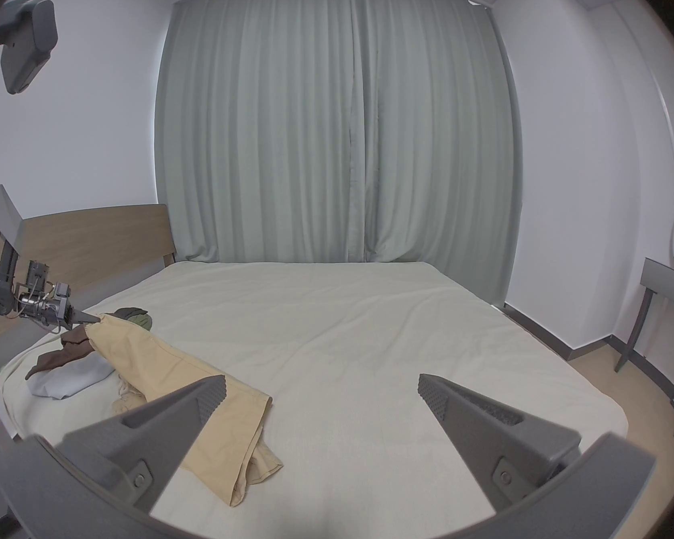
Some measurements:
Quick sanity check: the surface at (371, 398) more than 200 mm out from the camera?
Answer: yes
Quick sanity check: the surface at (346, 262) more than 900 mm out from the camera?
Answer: yes
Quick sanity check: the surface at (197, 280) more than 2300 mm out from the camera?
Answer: no
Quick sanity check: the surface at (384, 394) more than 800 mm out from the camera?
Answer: no
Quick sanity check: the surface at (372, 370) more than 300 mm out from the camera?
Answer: yes
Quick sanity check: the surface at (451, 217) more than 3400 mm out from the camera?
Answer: no
